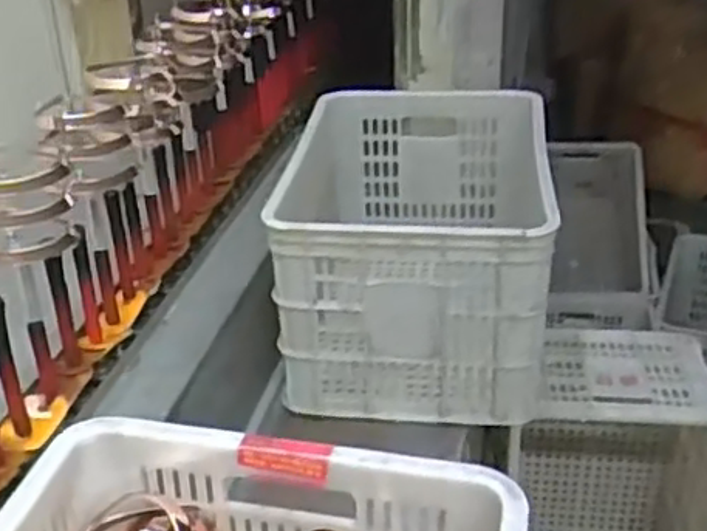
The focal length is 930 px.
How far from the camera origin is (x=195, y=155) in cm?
132.0

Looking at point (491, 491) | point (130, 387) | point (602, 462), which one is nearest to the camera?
point (491, 491)

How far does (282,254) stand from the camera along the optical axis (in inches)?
44.70

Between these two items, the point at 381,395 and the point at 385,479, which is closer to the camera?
the point at 385,479

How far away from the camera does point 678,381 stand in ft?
5.005

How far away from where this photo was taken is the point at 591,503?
73.99 inches

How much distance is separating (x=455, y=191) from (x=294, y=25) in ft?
1.704

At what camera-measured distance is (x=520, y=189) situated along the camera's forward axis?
1488 mm

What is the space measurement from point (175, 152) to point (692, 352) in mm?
942

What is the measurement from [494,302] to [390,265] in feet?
0.433

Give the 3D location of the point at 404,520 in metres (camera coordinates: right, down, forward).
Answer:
(0.039, 0.194, 0.694)

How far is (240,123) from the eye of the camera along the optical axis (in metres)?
1.520

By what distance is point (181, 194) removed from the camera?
130.5cm

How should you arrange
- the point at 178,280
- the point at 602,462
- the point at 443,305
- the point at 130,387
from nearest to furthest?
1. the point at 130,387
2. the point at 443,305
3. the point at 178,280
4. the point at 602,462

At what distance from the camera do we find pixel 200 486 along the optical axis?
2.373 feet

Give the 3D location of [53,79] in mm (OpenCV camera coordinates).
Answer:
(-514, -316, 1611)

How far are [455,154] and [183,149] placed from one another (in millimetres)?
466

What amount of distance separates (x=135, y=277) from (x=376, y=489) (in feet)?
1.895

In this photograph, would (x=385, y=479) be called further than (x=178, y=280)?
No

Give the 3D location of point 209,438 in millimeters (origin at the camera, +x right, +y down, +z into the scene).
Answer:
(-112, 135, 716)

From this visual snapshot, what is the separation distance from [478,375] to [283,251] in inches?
11.54

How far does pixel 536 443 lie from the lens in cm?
188.8

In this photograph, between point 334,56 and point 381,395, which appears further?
point 334,56
